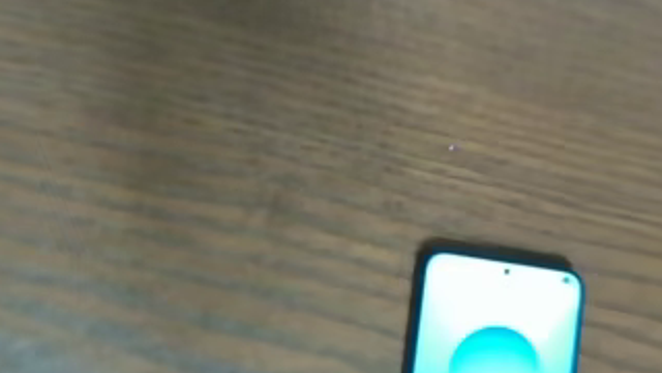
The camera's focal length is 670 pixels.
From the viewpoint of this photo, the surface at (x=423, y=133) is 11.2 in away.
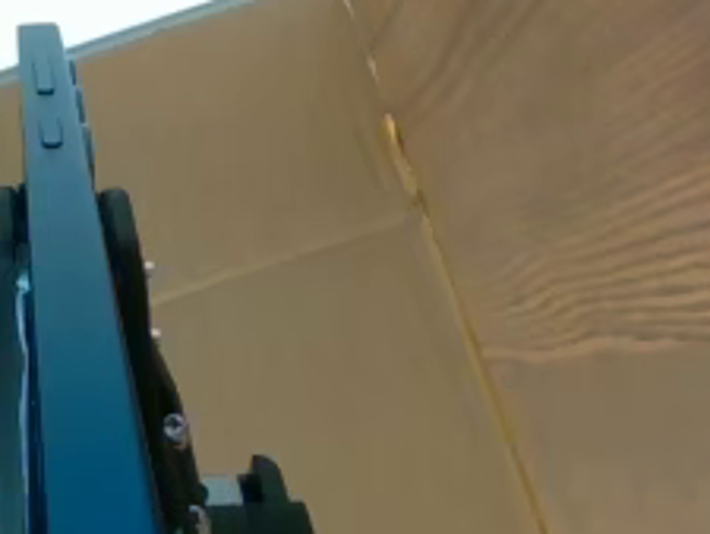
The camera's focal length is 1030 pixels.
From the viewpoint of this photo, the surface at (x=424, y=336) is 33.8 in away.
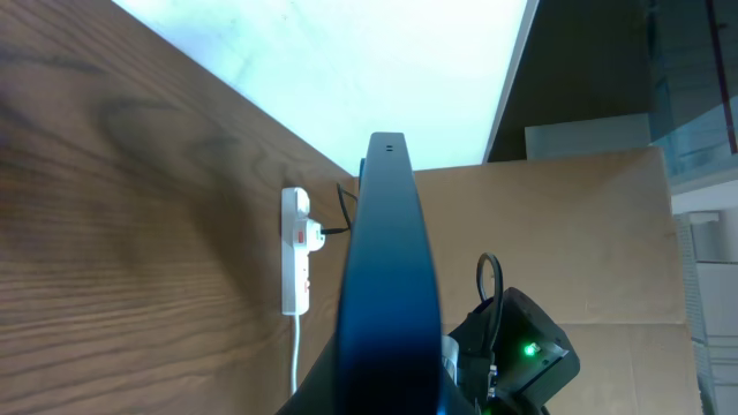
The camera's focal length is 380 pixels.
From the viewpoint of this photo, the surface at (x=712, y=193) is 71.2 in away.
